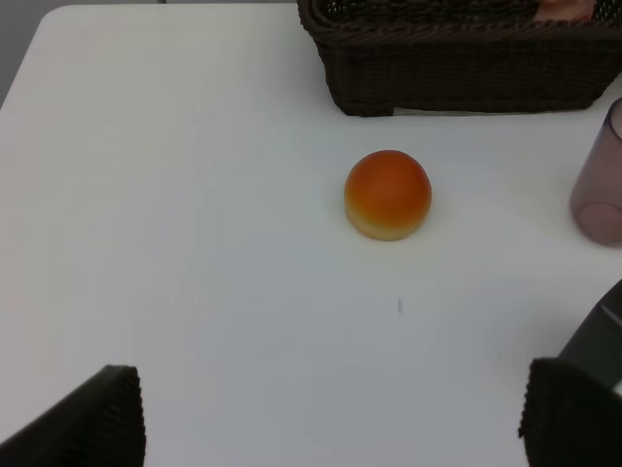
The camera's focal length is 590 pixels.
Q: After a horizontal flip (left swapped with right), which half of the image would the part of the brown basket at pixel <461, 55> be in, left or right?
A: left
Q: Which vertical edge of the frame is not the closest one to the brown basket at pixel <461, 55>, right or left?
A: left
